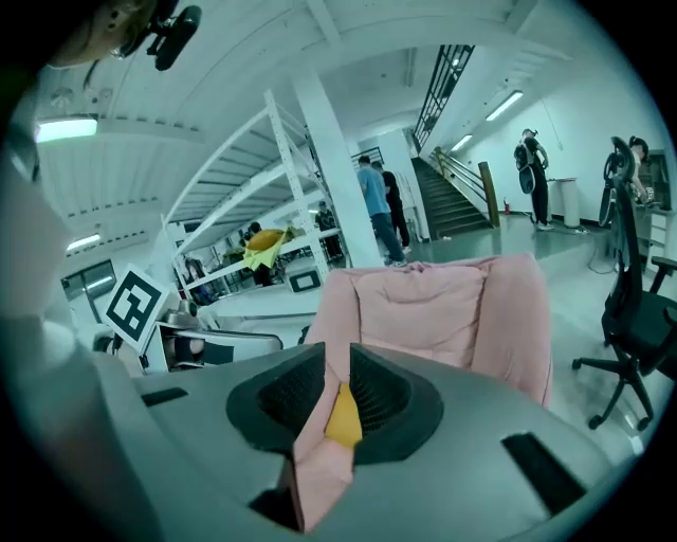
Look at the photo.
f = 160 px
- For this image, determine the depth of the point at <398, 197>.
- 229.1 cm
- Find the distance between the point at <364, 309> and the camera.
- 50.8 cm
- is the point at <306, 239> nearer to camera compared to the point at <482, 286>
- no
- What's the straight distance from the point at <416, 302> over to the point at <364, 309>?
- 17.3 cm
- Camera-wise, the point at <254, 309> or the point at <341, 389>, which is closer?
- the point at <341, 389>
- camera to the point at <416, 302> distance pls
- 39.3 cm
